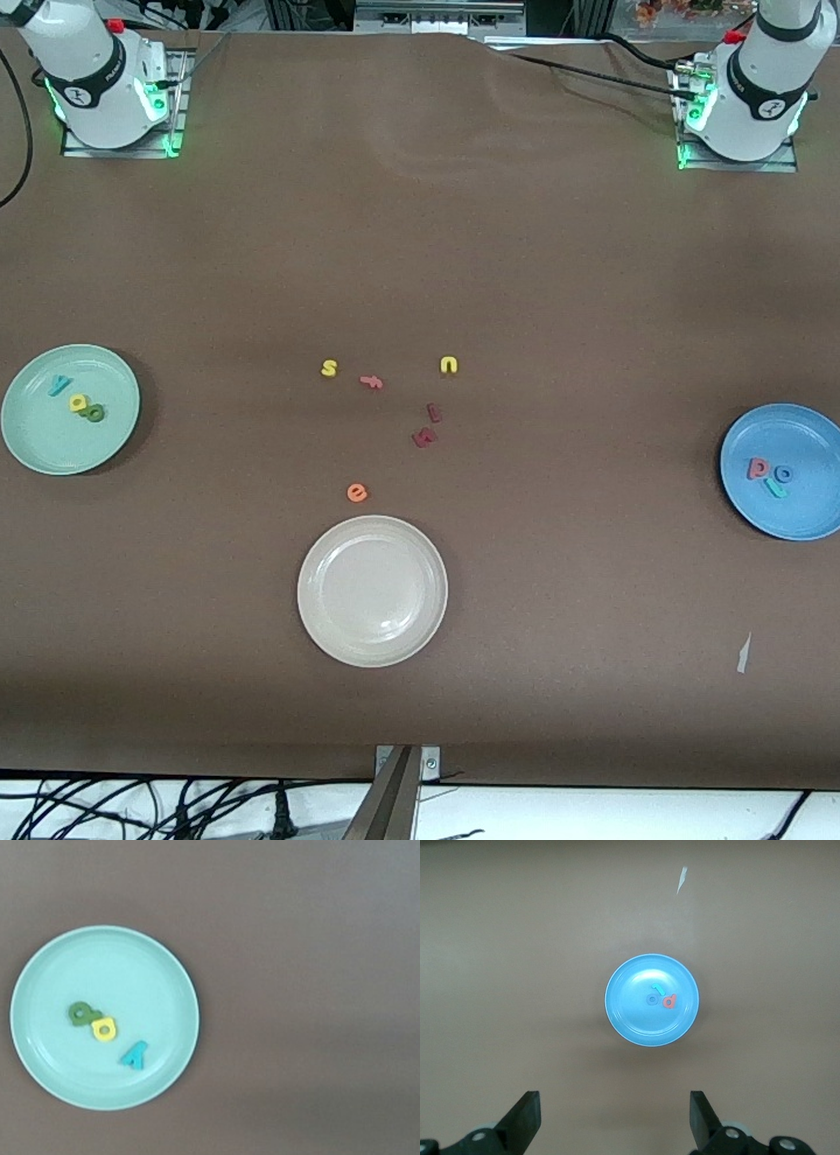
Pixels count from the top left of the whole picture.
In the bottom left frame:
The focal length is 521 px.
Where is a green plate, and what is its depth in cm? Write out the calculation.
Location: (59, 1062)
Edges: (9, 1018), (199, 1018)
Apparent size = 199 - 9 = 190 px
Actual size ≈ 20.0 cm
Depth = focal length × actual size / apparent size = 521 × 20.0 / 190 = 54.8 cm
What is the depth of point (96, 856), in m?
0.539
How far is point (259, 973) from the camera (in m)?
0.562
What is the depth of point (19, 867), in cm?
54.1
